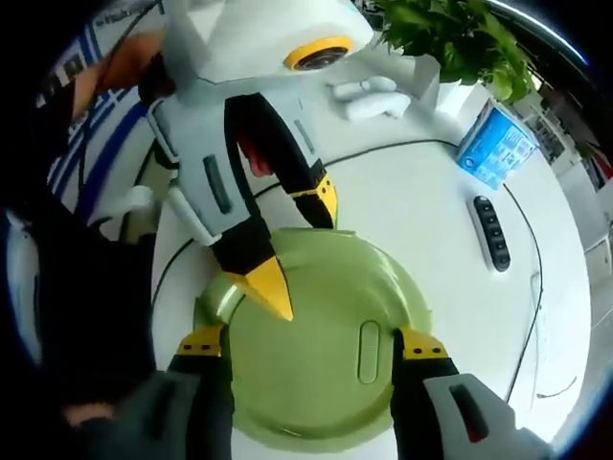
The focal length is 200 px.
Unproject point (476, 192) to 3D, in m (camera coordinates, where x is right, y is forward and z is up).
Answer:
(0.265, 0.254, 0.072)

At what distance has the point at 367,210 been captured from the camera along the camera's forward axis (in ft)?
0.761

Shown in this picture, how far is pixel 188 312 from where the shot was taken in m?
0.180

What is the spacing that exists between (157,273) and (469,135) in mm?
504

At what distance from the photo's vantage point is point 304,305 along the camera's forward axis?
0.113m

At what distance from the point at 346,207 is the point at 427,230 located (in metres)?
0.106

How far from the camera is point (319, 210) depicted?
0.151 m

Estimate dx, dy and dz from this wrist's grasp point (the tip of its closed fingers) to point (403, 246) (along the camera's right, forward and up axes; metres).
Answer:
(0.088, 0.088, 0.043)

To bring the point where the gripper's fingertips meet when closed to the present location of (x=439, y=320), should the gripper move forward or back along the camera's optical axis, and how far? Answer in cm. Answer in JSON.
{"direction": "forward", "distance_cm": 5.4}

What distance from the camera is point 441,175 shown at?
0.854 ft

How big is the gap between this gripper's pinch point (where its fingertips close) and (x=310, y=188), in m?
0.089

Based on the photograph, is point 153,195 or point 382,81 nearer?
point 382,81

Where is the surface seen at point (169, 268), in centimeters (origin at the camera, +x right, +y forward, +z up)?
(-18.0, 19.8, -4.1)

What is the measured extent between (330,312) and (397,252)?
13.2 cm

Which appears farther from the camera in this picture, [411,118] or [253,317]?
[411,118]

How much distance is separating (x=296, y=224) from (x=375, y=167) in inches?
5.37

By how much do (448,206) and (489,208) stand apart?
0.079 metres

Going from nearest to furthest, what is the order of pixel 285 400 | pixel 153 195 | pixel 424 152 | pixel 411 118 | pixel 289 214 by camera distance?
pixel 285 400 < pixel 289 214 < pixel 424 152 < pixel 411 118 < pixel 153 195

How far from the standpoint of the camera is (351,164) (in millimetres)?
260

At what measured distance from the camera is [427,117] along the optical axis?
325mm

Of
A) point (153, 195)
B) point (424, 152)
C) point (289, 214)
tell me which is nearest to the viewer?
point (289, 214)

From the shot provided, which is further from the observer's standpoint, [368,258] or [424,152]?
[424,152]

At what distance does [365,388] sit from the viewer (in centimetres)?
9.4

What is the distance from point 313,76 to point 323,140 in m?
0.260

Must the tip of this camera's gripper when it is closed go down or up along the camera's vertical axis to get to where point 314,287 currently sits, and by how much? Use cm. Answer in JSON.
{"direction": "up", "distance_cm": 2.5}

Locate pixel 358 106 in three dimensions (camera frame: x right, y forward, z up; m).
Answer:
(0.069, 0.278, 0.210)

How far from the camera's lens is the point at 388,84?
0.924ft
